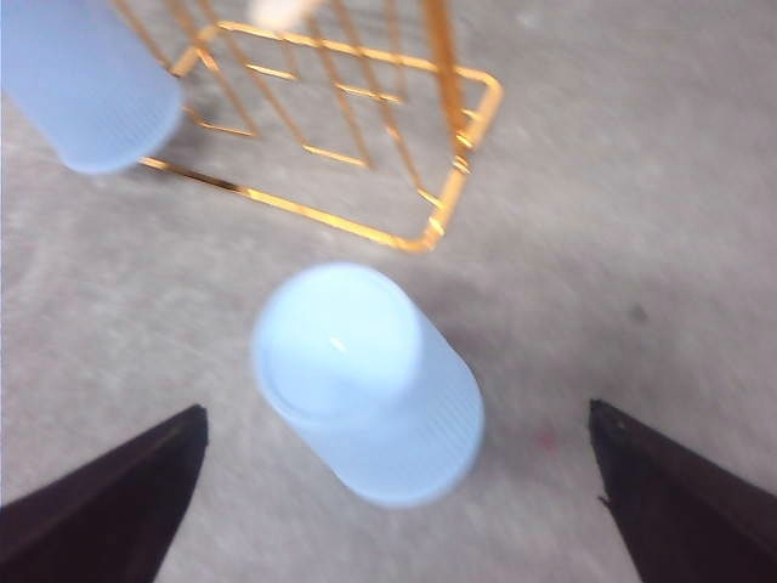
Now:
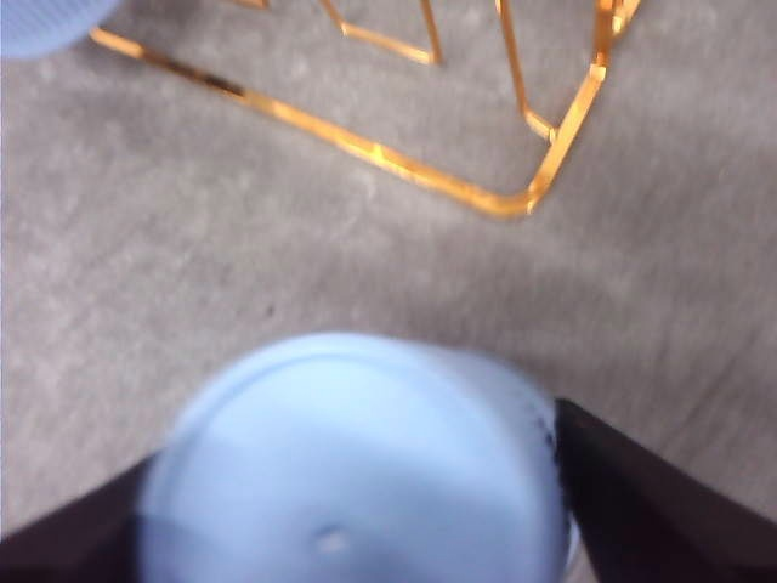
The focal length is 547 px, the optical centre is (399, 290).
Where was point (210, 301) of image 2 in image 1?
[228, 320]
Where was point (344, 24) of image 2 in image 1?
[307, 146]
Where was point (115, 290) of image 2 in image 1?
[160, 320]
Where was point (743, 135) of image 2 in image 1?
[544, 197]
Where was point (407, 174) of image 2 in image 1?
[352, 232]
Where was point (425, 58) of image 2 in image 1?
[359, 164]
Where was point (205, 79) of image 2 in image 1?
[217, 183]
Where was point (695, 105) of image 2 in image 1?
[516, 182]
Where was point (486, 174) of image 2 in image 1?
[401, 228]
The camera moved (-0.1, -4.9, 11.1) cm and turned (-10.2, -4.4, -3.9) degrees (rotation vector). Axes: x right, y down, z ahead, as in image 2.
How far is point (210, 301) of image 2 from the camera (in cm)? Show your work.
In image 1: (228, 320)
Lens distortion: small
With the camera's turn undone = (228, 320) rotated by (10.2, 4.4, 3.9) degrees = (274, 212)
Parallax in y = 212 - 301 = -89 px
Pixels from centre = 212 - 290 = -78 px
Depth = (focal length · move down - pixels from centre · move ahead) / parallax = (547 · (-4.9) - (-78) · 11.1) / (-89) = (-2680.3 - (-865.8)) / (-89) = -1814.5 / (-89) = 20.4 cm
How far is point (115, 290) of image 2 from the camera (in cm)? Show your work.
In image 1: (160, 320)
Lens distortion: small
With the camera's turn undone = (160, 320) rotated by (10.2, 4.4, 3.9) degrees = (209, 208)
Parallax in x = 209 - 115 = 94 px
Pixels from centre = 209 - 399 = -190 px
Depth = (focal length · move right - pixels from centre · move ahead) / parallax = (547 · (-0.1) - (-190) · 11.1) / 94 = (-54.7 - (-2109)) / 94 = 2054.3 / 94 = 21.9 cm
